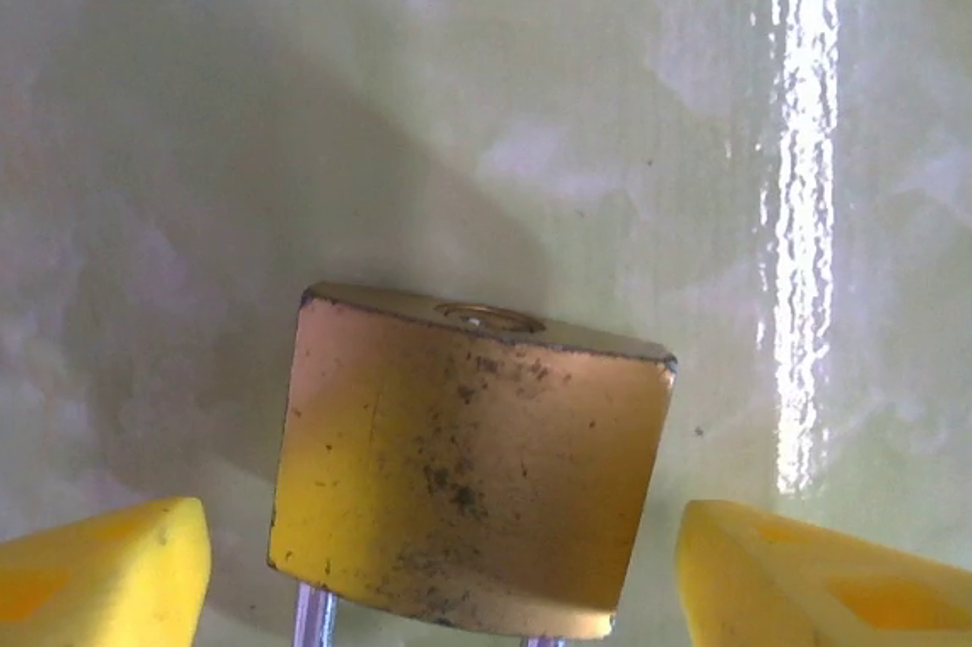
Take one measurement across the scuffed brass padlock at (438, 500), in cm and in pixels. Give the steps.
True size ≈ 4.6 cm
Opposite edges: (278, 479), (638, 528)
Size in the image = √((638 − 278)² + (528 − 479)²) = 363 px
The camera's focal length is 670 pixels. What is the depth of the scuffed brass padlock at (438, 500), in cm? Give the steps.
Depth = focal length × true size / size in the image = 670 × 4.6 / 363 = 8.5 cm
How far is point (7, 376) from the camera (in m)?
0.104
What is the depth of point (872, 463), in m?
0.094
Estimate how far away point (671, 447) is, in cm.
9.7
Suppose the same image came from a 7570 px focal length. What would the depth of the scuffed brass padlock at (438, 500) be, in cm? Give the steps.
Depth = focal length × true size / size in the image = 7570 × 4.6 / 363 = 95.9 cm
